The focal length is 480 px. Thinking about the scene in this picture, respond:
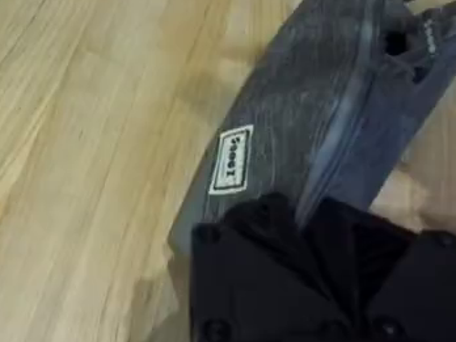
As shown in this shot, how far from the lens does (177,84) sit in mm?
306

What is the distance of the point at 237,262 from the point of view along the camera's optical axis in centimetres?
12.8

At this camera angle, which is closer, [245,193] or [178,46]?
[245,193]

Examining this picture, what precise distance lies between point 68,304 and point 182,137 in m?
0.117

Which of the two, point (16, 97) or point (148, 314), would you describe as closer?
point (148, 314)

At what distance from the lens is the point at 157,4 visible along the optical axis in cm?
33.4

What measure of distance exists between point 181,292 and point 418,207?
0.159m

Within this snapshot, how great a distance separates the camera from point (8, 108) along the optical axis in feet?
0.877

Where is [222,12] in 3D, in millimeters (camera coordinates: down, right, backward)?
(-114, -5, -346)

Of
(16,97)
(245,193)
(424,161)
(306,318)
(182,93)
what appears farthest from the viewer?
(424,161)

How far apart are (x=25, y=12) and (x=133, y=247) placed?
0.175 m

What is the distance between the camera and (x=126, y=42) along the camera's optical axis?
0.311 meters

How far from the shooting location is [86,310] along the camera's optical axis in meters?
0.229

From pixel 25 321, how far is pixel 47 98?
12.9 centimetres

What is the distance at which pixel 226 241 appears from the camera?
0.445 ft

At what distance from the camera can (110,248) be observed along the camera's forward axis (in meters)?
0.246

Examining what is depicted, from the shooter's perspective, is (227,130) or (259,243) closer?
(259,243)

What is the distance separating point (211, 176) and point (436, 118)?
0.630ft

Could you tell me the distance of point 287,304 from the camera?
114 millimetres

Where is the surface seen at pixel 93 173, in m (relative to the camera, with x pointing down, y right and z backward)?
(0.001, -0.076, -0.263)

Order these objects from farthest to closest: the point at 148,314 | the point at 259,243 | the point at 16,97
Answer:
1. the point at 16,97
2. the point at 148,314
3. the point at 259,243

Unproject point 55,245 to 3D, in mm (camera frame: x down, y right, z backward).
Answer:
(39, -89, -239)
